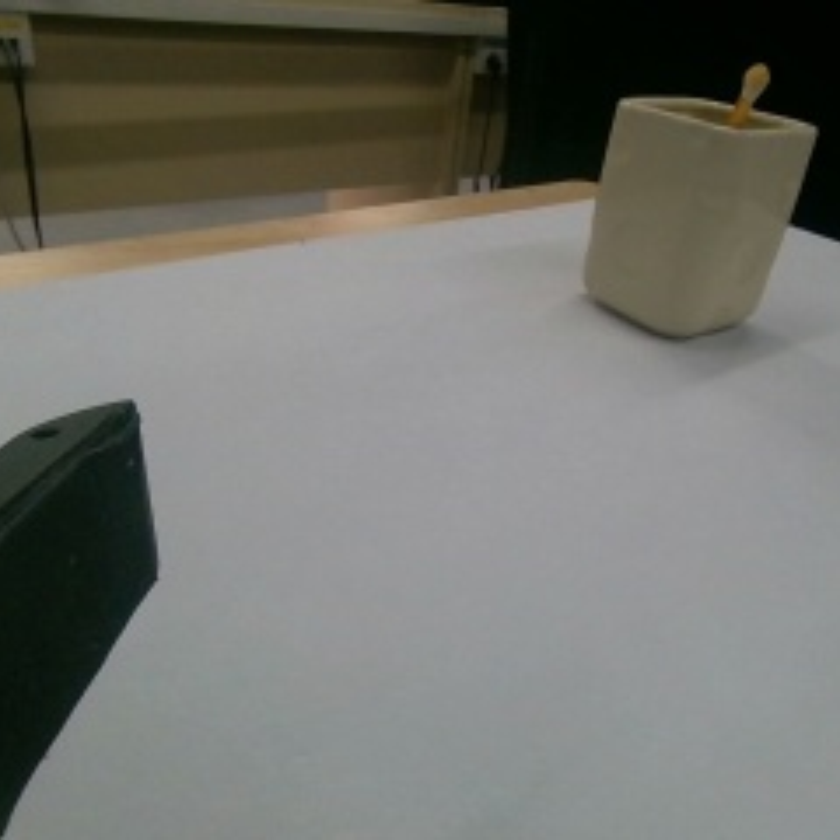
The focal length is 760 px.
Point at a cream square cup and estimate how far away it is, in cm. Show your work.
Position in the image: (701, 180)
Opposite edges: (599, 195), (782, 241)
Apparent size = sqrt((782 - 599)^2 + (241 - 195)^2) = 189 px
Physical size: about 9.8 cm
Distance from the camera = focal length * physical size / apparent size = 760 * 9.8 / 189 = 39.4 cm
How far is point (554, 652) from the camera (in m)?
0.22
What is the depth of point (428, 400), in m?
0.33
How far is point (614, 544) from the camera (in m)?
0.26
